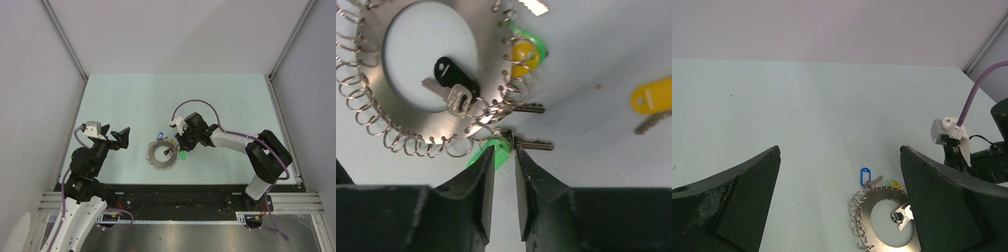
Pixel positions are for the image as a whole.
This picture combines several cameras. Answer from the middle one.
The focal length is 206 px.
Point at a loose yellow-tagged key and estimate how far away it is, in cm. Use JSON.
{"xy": [651, 96], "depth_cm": 15.0}
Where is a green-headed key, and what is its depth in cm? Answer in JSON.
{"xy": [500, 152], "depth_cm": 17.5}
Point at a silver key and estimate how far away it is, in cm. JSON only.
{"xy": [455, 88], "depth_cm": 16.7}
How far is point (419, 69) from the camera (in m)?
0.17
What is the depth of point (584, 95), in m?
0.16
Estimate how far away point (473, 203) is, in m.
0.08
